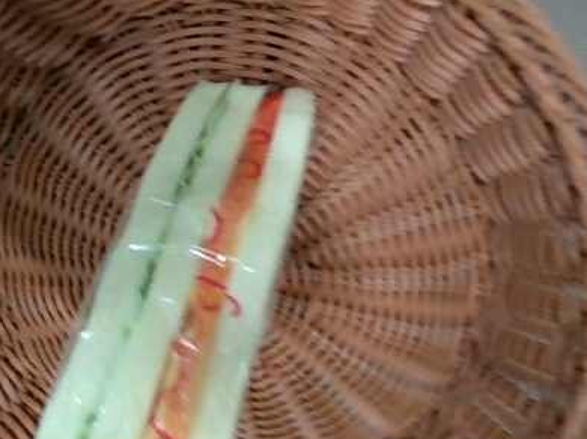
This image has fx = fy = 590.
What's the distance to the surface at (295,430) from the camera position?
A: 4.7 inches B: 10.2 inches
Answer: B
What's the distance to the surface at (419,280) from the camera position?
A: 6.5 inches B: 9.4 inches C: 4.4 inches
Answer: B
What's the distance to the surface at (178,152) from the camera position?
A: 13.5 inches B: 23.6 inches C: 7.7 inches D: 41.4 inches
Answer: C
What's the distance to the surface at (9,214) from the camera position?
A: 9.9 inches B: 20.4 inches C: 4.8 inches D: 2.3 inches
Answer: A
What's the distance to the surface at (277,66) from the camera position?
A: 4.8 inches B: 2.6 inches C: 8.9 inches D: 16.4 inches
Answer: C
What's the distance to the surface at (360,164) from the camera position?
A: 9.1 inches B: 5.7 inches
Answer: A
Estimate the camera's range to the surface at (291,438).
A: 10.3 inches B: 34.3 inches C: 5.6 inches D: 18.8 inches
Answer: A
